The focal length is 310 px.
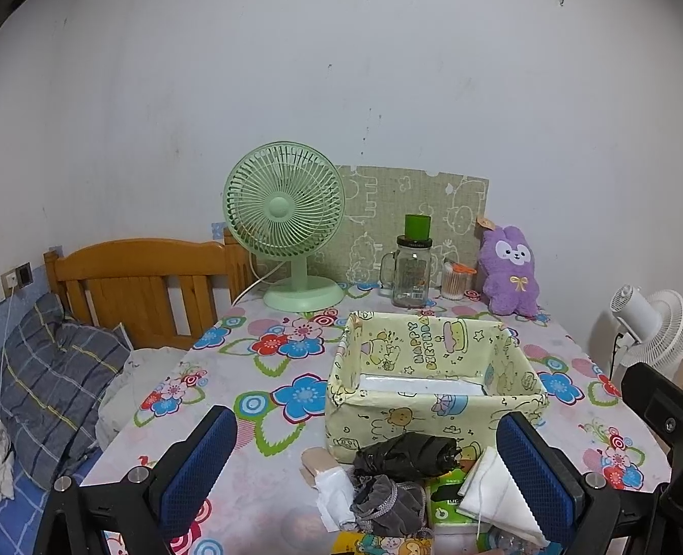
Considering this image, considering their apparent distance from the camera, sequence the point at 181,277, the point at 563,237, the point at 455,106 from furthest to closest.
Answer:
1. the point at 181,277
2. the point at 563,237
3. the point at 455,106

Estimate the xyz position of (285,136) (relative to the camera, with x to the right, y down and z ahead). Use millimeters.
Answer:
(-134, -336, 681)

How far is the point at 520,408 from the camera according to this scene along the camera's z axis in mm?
213

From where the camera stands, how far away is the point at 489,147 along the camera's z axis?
0.64 metres

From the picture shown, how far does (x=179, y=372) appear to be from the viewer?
1.329 feet

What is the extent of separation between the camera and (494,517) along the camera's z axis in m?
0.16

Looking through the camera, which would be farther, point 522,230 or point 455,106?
point 522,230

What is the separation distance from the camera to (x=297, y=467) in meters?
0.26

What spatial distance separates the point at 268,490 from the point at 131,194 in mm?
880

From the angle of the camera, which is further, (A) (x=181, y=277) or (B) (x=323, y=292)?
(A) (x=181, y=277)

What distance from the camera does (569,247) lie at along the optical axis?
0.68 metres

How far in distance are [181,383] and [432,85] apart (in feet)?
2.51

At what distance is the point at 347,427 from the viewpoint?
24.3 cm

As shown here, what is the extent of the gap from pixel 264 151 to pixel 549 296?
0.78 m

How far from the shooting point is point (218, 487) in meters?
0.23

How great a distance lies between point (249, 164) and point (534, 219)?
65.7 centimetres

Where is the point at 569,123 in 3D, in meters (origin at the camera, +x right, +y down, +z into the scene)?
(0.566, -0.426, 0.578)

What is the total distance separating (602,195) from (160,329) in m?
1.35

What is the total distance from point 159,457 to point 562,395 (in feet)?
1.71

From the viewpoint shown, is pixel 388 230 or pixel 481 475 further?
pixel 388 230

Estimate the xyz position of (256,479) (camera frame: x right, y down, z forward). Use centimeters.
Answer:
(-8.5, 18.8, 24.5)

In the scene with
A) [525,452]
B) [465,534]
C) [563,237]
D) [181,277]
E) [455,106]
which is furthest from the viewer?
[181,277]

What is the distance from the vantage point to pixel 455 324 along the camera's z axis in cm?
35.7
